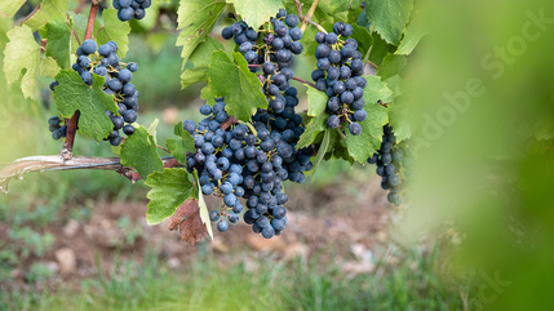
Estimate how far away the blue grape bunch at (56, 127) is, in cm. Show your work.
Opposite edges: (55, 116), (55, 140)
Real size ≈ 2.4 cm
Apparent size = 140 - 116 = 24 px
Focal length ≈ 1940 px
Depth = focal length * real size / apparent size = 1940 * 2.4 / 24 = 194.0 cm
